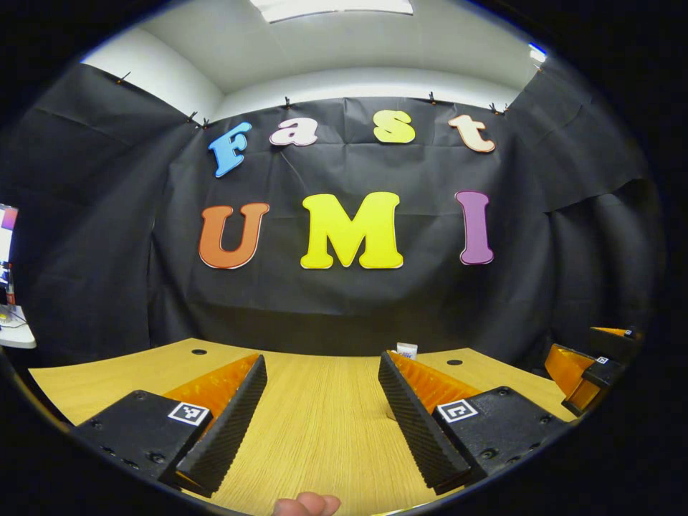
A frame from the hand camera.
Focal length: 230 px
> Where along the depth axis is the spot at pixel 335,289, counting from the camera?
Its depth is about 64.1 centimeters.
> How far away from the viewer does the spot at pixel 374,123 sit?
Looks like 67.7 centimeters.
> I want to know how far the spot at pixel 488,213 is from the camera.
Around 62.9 centimeters.
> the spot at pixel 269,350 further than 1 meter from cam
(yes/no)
no
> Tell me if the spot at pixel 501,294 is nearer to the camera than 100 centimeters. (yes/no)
yes
